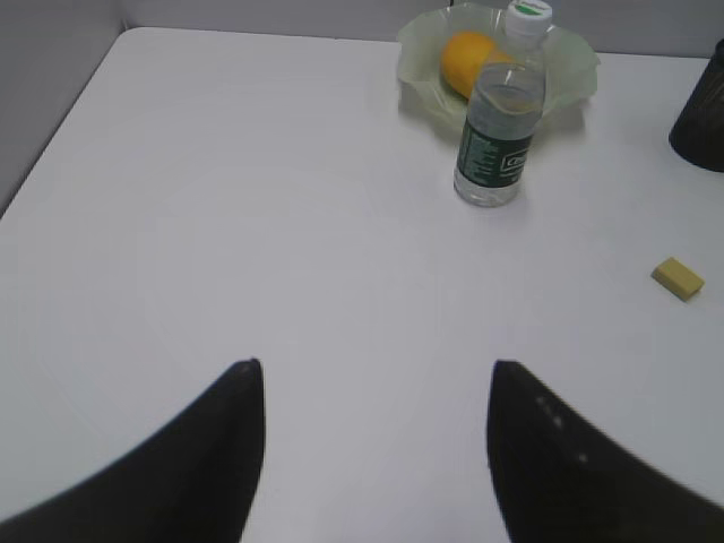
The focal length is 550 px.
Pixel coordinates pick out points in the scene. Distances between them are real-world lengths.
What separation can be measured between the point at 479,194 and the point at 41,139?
1.354 ft

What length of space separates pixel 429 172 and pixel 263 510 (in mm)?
332

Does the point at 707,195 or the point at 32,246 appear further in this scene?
the point at 707,195

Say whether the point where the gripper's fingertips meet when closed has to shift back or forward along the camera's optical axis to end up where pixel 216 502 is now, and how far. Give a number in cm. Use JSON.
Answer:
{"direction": "back", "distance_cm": 3.1}

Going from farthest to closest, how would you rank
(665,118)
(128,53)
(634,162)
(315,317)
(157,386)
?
(128,53)
(665,118)
(634,162)
(315,317)
(157,386)

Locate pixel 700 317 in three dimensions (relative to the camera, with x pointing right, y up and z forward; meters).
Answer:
(0.260, -0.050, 0.432)

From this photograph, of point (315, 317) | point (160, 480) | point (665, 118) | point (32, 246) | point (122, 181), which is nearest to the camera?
point (160, 480)

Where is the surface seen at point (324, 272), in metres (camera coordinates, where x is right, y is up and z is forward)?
(-0.031, -0.016, 0.447)

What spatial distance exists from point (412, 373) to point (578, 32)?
1.647 ft

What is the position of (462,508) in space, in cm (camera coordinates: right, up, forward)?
(5.9, -15.1, 33.1)

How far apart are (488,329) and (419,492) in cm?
13.2

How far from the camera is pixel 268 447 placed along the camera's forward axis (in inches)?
13.83

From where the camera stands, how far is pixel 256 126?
573 mm

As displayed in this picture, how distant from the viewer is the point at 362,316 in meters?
0.421

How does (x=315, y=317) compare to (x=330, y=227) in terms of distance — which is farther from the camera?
(x=330, y=227)

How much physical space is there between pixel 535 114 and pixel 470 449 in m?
0.259

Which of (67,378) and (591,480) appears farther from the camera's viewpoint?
(67,378)

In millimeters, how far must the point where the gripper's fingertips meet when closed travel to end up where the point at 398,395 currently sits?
267

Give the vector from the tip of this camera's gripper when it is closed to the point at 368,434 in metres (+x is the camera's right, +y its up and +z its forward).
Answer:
(0.002, -0.085, 0.238)

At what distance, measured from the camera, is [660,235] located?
48.9 cm

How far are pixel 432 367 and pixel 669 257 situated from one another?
0.775 ft

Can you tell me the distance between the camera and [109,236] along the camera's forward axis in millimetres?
464

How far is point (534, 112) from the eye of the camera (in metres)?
0.438

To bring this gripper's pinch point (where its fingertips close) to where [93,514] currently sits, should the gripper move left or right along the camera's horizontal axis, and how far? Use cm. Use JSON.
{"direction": "left", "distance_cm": 3.4}

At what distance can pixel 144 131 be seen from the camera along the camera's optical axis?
0.559 m

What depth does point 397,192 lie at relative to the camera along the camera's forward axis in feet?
1.685

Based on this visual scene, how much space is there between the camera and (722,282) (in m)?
0.457
